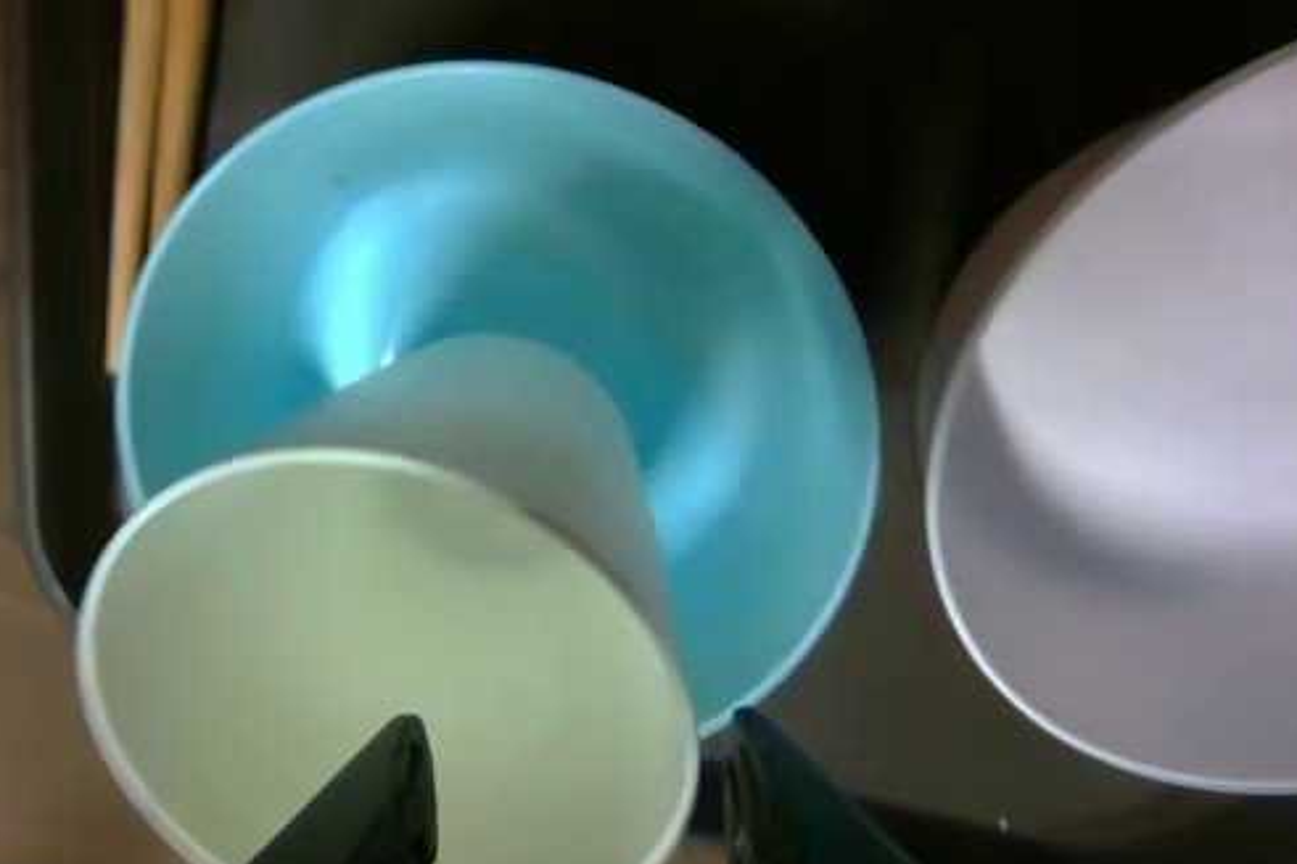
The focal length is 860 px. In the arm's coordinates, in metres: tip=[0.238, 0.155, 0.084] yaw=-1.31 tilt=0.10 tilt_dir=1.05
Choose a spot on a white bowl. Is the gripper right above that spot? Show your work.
White bowl: at (1205, 453)
Going straight down, the gripper lands at: (598, 473)
Offset right in the picture ~ 0.122 m
Offset up in the picture ~ 0.010 m
Picture right, in the arm's axes = (cos(yaw), sin(yaw)) = (cos(-1.31), sin(-1.31)) = (0.258, -0.966)
Picture up, in the arm's axes = (-sin(yaw), cos(yaw)) = (0.966, 0.258)
Move = offset right * picture right + offset up * picture up = 0.122 * (0.258, -0.966) + 0.010 * (0.966, 0.258) = (0.041, -0.115) m
New position = tip + move = (0.238, 0.155) + (0.041, -0.115) = (0.279, 0.040) m
Distance to move = sqrt(0.041**2 + (-0.115)**2) = 0.122 m
Lined up (within 0.02 m)? 0.122 >= 0.02, so no
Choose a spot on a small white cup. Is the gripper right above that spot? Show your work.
Small white cup: at (334, 659)
Going straight down, the gripper lands at: (598, 473)
Offset right in the picture ~ -0.040 m
Offset up in the picture ~ -0.011 m
Picture right, in the arm's axes = (cos(yaw), sin(yaw)) = (cos(-1.31), sin(-1.31)) = (0.258, -0.966)
Picture up, in the arm's axes = (-sin(yaw), cos(yaw)) = (0.966, 0.258)
Move = offset right * picture right + offset up * picture up = -0.040 * (0.258, -0.966) + (-0.011) * (0.966, 0.258) = (-0.021, 0.036) m
New position = tip + move = (0.238, 0.155) + (-0.021, 0.036) = (0.217, 0.191) m
Distance to move = sqrt((-0.021)**2 + 0.036**2) = 0.042 m
Lined up (within 0.02 m)? 0.042 >= 0.02, so no
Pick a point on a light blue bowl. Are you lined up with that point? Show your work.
Light blue bowl: at (730, 315)
Going straight down, the gripper lands at: (598, 473)
Offset right in the picture ~ 0.025 m
Offset up in the picture ~ 0.037 m
Picture right, in the arm's axes = (cos(yaw), sin(yaw)) = (cos(-1.31), sin(-1.31)) = (0.258, -0.966)
Picture up, in the arm's axes = (-sin(yaw), cos(yaw)) = (0.966, 0.258)
Move = offset right * picture right + offset up * picture up = 0.025 * (0.258, -0.966) + 0.037 * (0.966, 0.258) = (0.042, -0.015) m
New position = tip + move = (0.238, 0.155) + (0.042, -0.015) = (0.280, 0.140) m
Distance to move = sqrt(0.042**2 + (-0.015)**2) = 0.045 m
Lined up (within 0.02 m)? 0.045 >= 0.02, so no
